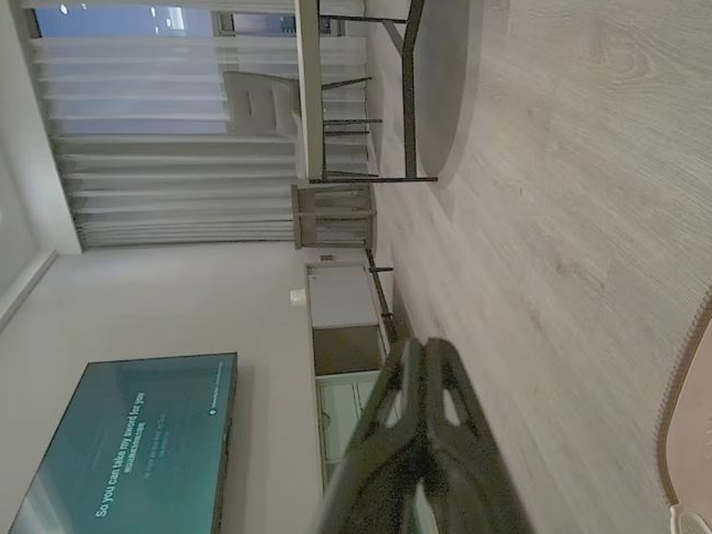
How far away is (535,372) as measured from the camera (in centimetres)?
116.0

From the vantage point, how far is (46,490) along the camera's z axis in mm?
2443

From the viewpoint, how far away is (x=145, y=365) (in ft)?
10.277

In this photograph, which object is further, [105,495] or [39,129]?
[39,129]

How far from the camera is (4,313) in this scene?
12.368 ft

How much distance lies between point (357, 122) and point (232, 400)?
1915mm

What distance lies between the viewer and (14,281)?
4187 mm

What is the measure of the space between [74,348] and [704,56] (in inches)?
141.27

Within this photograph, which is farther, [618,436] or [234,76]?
[234,76]

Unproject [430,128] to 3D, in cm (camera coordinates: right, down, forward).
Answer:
(27.4, -50.3, 196.9)

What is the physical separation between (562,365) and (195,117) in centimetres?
372.6

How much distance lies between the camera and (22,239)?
14.227 ft

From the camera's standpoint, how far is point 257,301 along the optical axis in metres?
3.812

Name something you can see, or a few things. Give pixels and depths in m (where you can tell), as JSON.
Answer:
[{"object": "wall television", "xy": [122, 472], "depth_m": 2.501}, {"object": "dark-framed table", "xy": [378, 58]}]

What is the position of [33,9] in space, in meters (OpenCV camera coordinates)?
(-2.105, -1.697, 3.805)

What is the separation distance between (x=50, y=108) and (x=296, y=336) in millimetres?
2454

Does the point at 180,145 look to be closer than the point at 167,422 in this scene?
No

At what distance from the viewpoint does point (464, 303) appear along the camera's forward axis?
1698 millimetres
